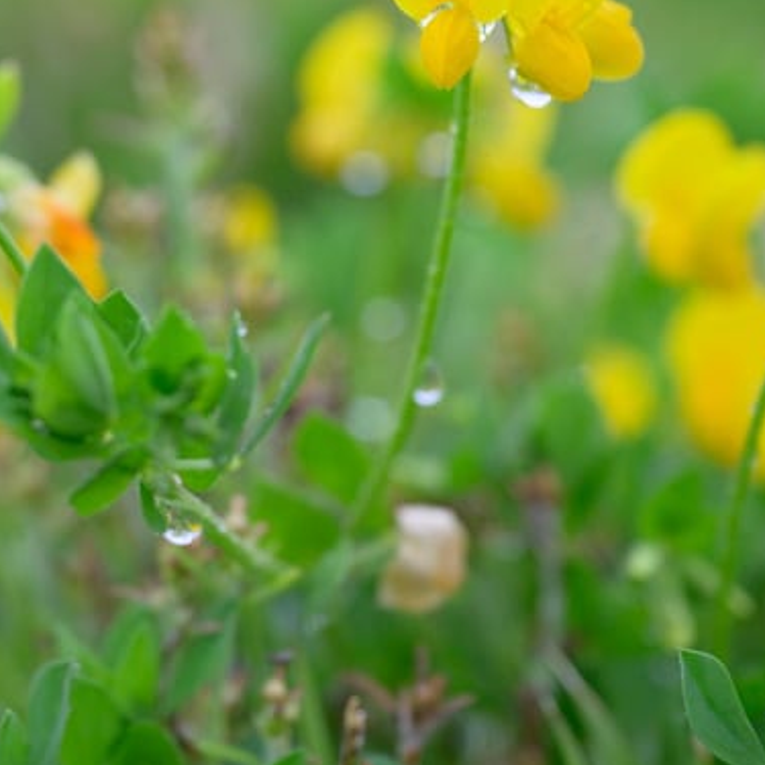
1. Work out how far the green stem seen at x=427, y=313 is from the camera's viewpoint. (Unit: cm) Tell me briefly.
28.7cm.
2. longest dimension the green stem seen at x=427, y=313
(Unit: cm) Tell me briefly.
4.9cm or so.
